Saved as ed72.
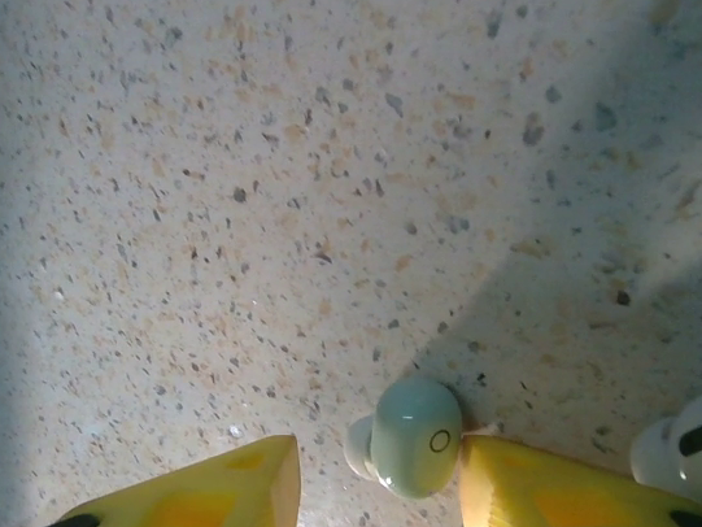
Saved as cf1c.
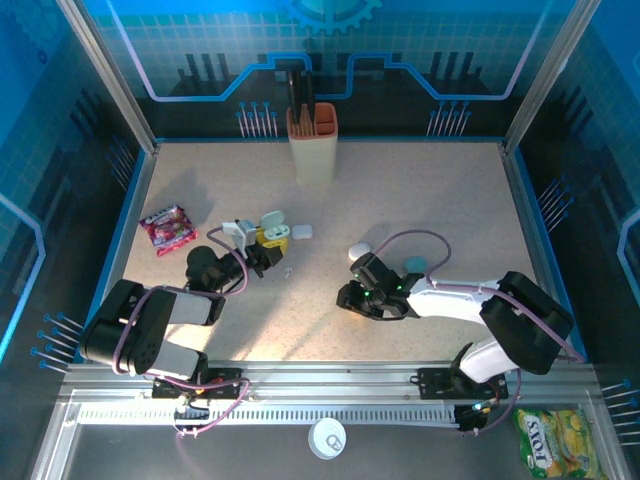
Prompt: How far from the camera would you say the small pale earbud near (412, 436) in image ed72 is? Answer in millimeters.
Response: The depth is 85 millimeters.

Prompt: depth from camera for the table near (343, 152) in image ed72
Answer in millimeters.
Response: Depth: 93 millimeters.

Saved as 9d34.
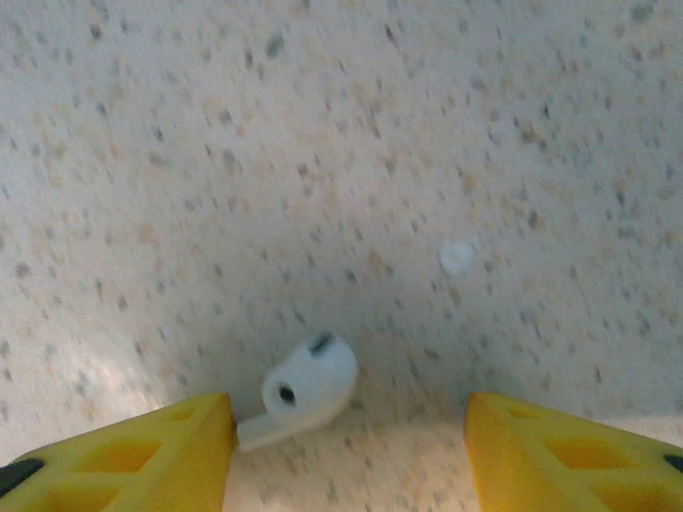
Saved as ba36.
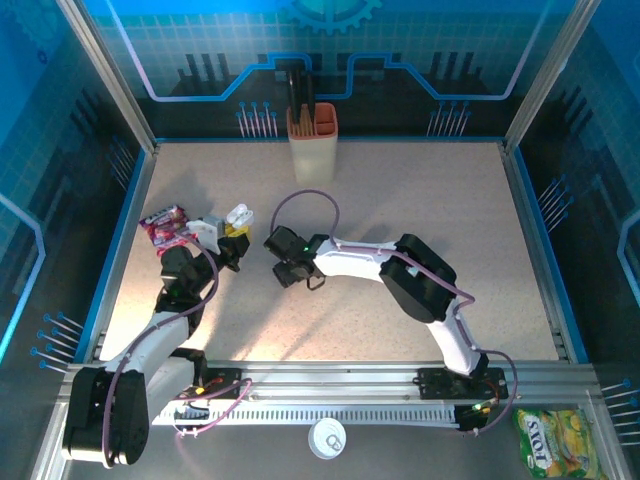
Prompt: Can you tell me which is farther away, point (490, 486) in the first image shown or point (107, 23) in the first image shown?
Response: Point (107, 23) in the first image shown is further.

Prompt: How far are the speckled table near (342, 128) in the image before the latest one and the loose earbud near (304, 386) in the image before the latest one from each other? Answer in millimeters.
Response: Around 58 millimeters, point to point.

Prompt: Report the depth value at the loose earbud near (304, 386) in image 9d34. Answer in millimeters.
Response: Approximately 85 millimeters.

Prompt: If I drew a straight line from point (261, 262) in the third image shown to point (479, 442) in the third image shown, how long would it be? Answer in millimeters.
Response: Approximately 60 millimeters.

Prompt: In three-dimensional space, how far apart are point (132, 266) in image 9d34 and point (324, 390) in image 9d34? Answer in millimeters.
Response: Looks like 52 millimeters.

